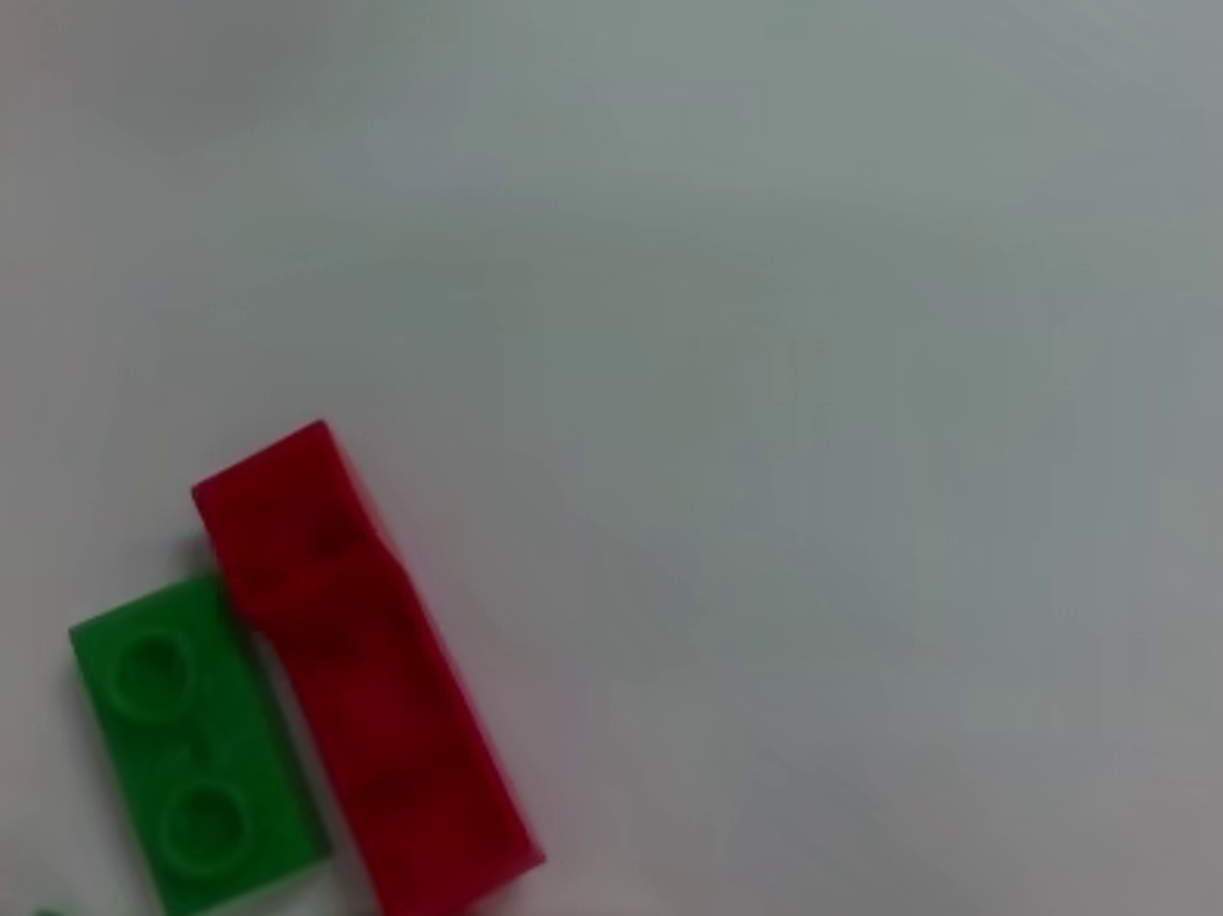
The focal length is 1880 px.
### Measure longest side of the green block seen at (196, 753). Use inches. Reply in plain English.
About 1.2 in, I think.

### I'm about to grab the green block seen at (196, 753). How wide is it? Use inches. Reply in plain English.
Maybe 0.7 in.

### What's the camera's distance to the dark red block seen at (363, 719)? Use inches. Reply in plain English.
7.2 in.

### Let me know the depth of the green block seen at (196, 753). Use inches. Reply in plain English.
Around 7.1 in.

